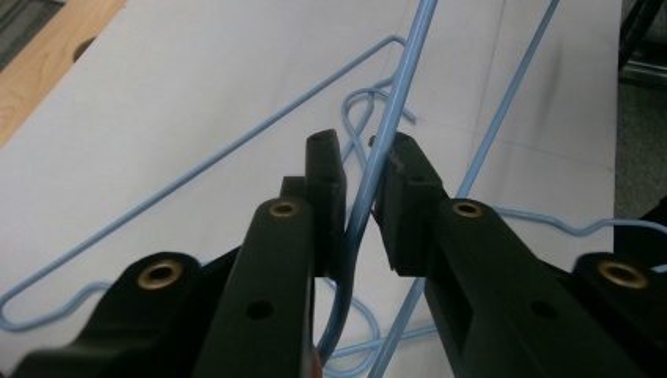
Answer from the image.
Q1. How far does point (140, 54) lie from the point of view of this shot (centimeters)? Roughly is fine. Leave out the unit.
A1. 34

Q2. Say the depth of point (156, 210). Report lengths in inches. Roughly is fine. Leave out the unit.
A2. 11

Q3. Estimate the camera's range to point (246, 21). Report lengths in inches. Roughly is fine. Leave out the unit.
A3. 14

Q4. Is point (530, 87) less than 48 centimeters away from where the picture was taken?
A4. yep

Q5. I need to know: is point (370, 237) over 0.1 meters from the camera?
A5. yep

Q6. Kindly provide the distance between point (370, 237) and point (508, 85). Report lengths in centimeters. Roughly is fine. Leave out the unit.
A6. 19

